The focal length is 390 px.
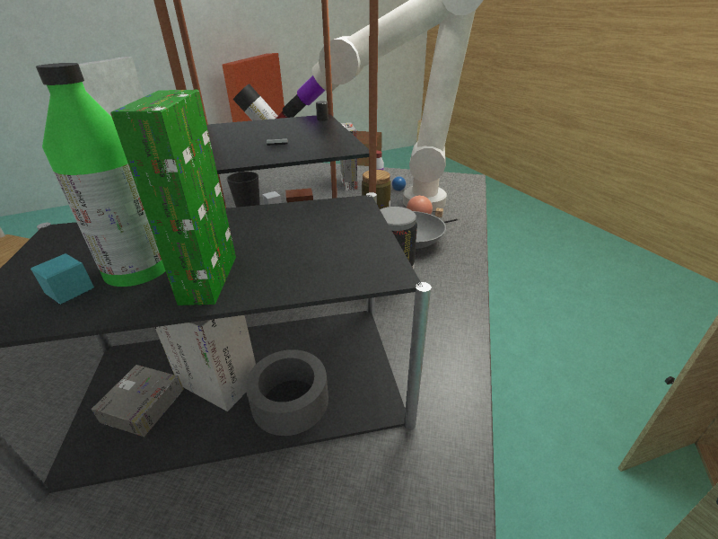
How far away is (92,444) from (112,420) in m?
0.035

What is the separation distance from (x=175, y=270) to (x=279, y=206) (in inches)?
9.28

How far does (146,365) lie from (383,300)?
419 millimetres

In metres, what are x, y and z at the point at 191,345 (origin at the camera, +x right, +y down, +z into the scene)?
(-0.212, 0.096, 0.497)

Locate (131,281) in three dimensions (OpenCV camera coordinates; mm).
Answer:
(-237, 13, 409)

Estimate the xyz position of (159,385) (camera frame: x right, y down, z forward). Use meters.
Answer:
(-0.280, 0.163, 0.550)

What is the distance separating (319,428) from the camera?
1.728ft

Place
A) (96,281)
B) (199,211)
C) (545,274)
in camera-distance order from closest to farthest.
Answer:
(199,211), (96,281), (545,274)

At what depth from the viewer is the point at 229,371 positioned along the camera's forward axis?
52.9 centimetres

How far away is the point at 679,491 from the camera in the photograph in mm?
1329

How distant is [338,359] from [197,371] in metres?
0.210

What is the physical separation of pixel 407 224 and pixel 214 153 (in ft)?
1.193

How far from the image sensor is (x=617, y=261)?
8.206 ft

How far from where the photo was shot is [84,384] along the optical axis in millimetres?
600

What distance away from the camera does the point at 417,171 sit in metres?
1.023

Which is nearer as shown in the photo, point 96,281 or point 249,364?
point 96,281

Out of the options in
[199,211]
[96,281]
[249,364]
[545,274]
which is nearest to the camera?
[199,211]

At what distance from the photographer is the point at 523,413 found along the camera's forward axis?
1589mm

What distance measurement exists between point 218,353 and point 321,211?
23.3 cm

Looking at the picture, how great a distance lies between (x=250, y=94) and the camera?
101.6cm

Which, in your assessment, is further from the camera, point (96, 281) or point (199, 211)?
point (96, 281)

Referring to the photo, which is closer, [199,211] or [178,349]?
[199,211]

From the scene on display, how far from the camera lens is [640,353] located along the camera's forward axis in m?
1.851
